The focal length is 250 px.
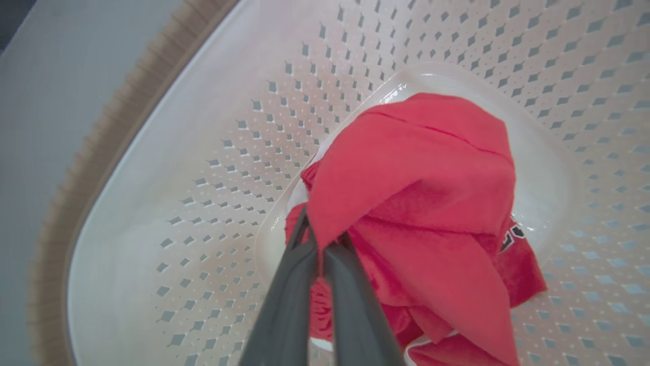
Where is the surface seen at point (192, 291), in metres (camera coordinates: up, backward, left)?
(-0.067, -0.168, 0.092)

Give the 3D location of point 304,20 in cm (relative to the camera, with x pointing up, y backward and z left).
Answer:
(10.0, -14.0, 1.2)

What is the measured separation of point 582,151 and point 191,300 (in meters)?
0.29

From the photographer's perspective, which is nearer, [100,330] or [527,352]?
[100,330]

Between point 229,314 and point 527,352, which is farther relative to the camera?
point 229,314

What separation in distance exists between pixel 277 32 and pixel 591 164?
22.3 cm

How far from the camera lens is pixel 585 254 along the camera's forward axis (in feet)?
0.49

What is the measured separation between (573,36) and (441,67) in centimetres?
9.3

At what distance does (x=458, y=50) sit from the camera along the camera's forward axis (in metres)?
0.18

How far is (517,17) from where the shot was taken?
0.14 metres

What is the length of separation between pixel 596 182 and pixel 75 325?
1.022 ft

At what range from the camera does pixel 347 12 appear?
0.504 feet

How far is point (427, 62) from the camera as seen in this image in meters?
0.21

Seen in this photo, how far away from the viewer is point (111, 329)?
0.387ft

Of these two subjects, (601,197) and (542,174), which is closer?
(601,197)

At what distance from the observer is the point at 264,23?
125mm

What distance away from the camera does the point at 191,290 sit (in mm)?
167

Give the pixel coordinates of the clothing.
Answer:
(421, 167)

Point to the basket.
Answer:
[202, 152]
